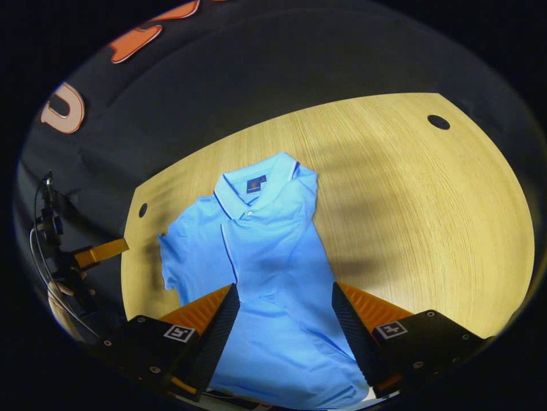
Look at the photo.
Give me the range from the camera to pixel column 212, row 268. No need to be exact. Roughly 30 cm.
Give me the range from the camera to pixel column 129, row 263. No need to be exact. Roughly 45 cm.
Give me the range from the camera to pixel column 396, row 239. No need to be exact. Roughly 20 cm.
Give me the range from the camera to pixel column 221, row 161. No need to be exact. Roughly 43 cm.
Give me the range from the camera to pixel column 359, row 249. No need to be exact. Roughly 22 cm.
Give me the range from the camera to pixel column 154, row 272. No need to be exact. Roughly 37 cm.
